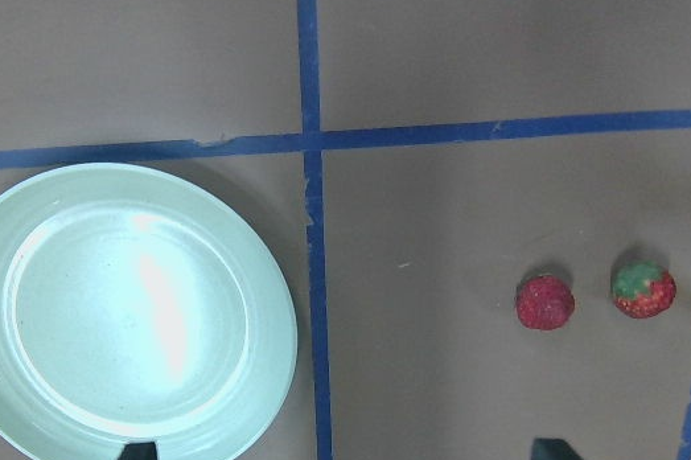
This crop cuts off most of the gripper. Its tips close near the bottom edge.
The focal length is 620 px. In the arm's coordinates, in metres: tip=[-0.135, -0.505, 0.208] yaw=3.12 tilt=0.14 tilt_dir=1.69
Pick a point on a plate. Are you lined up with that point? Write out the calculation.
Plate: pixel (119, 311)
Spot straight below the gripper: (318, 252)
Gap right in the picture ≈ -0.116 m
Gap up in the picture ≈ -0.032 m
Picture right, in the arm's axes = (cos(yaw), sin(yaw)) = (cos(3.12), sin(3.12)) = (-1.000, 0.022)
Picture up, in the arm's axes = (-sin(yaw), cos(yaw)) = (-0.022, -1.000)
Move = gap right × picture right + gap up × picture up = -0.116 × (-1.000, 0.022) + (-0.032) × (-0.022, -1.000) = (0.117, 0.029) m
Target = tip + move = (-0.135, -0.505) + (0.117, 0.029) = (-0.018, -0.476) m
Length of the move = √(0.117² + 0.029²) = 0.121 m
Lined up (within 0.02 m)? 0.121 ≥ 0.02, so no
